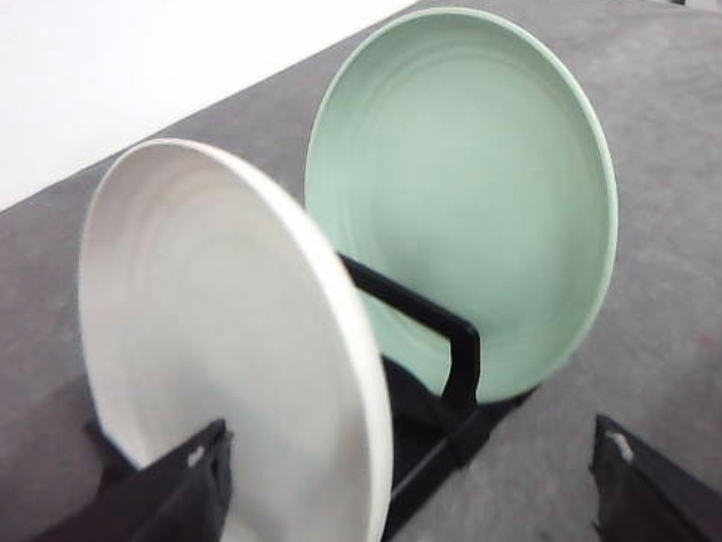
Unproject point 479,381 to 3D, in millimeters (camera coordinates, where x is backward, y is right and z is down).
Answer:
(-352, 62, 58)

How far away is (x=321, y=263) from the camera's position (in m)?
0.22

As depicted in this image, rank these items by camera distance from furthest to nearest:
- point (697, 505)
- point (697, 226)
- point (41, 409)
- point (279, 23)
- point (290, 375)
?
1. point (279, 23)
2. point (697, 226)
3. point (41, 409)
4. point (290, 375)
5. point (697, 505)

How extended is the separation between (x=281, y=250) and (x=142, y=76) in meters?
0.48

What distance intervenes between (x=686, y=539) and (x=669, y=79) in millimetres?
659

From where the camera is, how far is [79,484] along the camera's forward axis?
38.5 centimetres

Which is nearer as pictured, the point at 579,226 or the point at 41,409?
the point at 579,226

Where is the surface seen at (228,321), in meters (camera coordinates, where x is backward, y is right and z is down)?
(-0.305, -0.058, 0.022)

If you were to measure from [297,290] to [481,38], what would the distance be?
0.17 metres

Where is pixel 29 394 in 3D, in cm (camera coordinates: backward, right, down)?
(-44.3, -20.7, 7.8)

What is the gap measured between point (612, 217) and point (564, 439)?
134mm

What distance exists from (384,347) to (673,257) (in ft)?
0.71

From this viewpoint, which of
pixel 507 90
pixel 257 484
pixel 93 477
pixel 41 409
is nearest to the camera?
pixel 257 484

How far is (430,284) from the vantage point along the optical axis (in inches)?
15.80

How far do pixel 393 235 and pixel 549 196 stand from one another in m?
0.11

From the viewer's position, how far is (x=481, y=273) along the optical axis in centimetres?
37.4

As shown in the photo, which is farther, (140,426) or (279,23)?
(279,23)

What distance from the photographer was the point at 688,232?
1.545 feet

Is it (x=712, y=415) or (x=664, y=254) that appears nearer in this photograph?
(x=712, y=415)

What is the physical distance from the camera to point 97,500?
0.320ft

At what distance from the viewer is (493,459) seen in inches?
14.07

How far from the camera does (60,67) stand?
0.62 m

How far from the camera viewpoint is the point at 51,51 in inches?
23.82
